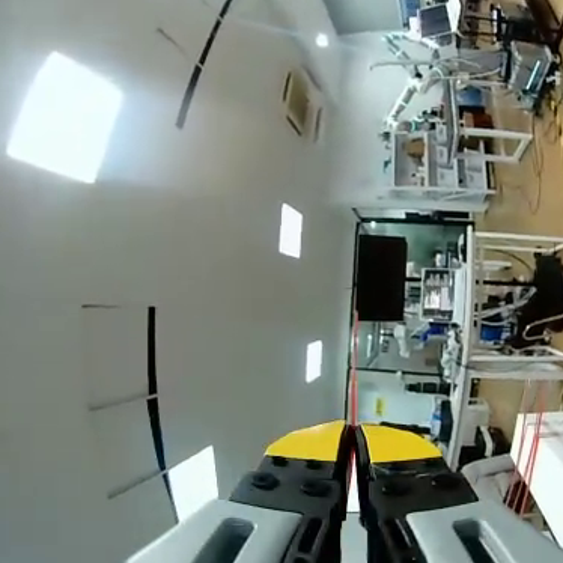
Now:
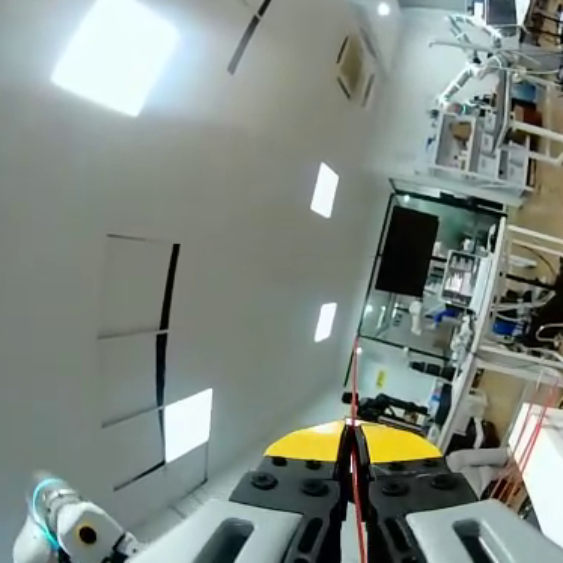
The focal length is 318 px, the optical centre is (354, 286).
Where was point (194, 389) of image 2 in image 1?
[195, 448]
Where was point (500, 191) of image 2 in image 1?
[463, 200]
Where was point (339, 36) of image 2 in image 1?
[281, 74]
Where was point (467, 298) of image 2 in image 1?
[448, 313]
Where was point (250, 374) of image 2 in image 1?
[248, 425]
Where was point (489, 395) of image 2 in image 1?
[491, 401]
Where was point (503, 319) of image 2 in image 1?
[489, 325]
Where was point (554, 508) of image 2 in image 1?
out of view
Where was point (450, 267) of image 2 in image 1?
[426, 285]
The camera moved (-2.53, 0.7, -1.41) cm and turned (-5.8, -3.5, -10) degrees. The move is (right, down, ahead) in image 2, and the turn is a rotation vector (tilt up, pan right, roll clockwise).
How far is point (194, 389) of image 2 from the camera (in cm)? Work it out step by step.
Same point in image 1: (195, 448)
Lens distortion: too large to triangulate
Depth by eye ≈ 231.9 cm
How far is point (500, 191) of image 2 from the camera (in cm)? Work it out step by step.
Same point in image 1: (463, 200)
Lens distortion: too large to triangulate
Depth by eye ≈ 436.4 cm
